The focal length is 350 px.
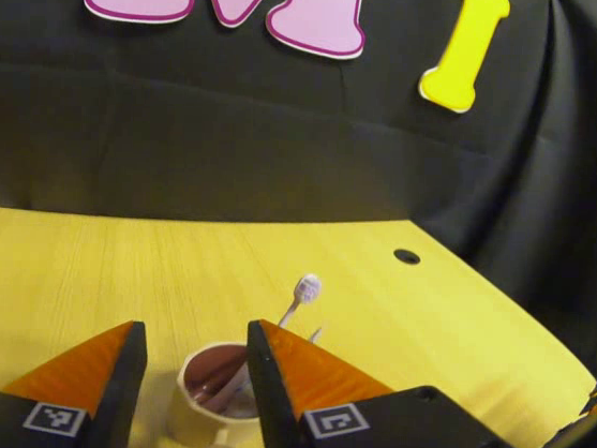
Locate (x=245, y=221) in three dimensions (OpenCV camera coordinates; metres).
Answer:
(-0.086, -0.005, 0.564)

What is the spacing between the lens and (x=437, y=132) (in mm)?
602

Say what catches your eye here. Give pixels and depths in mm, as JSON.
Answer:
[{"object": "cup", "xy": [202, 413], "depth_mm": 173}]

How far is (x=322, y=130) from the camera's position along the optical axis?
493 mm

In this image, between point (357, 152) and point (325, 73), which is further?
point (357, 152)

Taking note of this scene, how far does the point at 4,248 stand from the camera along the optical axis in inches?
12.51

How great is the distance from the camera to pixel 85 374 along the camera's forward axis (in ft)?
0.298

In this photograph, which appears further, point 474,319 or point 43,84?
point 474,319

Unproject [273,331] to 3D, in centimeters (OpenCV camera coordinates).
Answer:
(-0.8, 5.2, 14.0)

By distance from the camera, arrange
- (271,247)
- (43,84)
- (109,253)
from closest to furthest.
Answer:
(43,84) < (109,253) < (271,247)

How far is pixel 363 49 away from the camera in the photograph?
1.401 feet

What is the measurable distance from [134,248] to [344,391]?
0.404 metres

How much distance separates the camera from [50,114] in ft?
1.021

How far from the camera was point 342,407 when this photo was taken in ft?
0.272

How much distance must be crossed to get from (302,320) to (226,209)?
9.27 inches

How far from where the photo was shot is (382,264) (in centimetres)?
57.5

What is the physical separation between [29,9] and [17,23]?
0.076 ft

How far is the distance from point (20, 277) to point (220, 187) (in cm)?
31.3
